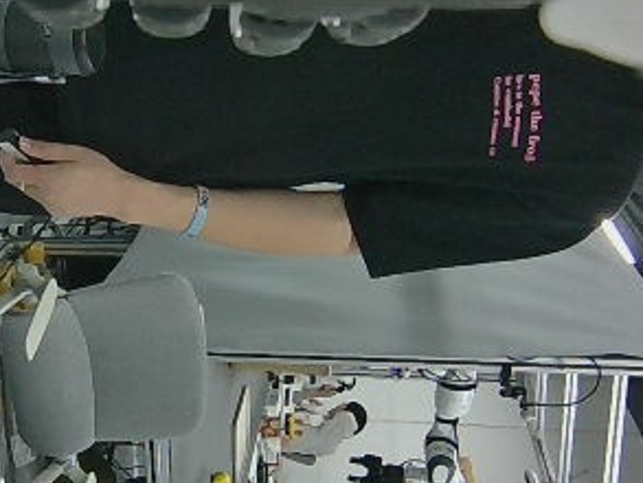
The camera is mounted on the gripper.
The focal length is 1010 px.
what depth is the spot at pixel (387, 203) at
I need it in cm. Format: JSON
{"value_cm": 116}
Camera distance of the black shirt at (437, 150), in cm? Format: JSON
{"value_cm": 110}
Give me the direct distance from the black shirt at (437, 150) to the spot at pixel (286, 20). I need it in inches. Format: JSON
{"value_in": 37}
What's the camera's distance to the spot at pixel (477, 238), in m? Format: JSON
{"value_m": 1.16}
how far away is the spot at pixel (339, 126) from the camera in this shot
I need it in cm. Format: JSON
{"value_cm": 109}
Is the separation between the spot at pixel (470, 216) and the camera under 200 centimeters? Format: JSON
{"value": true}
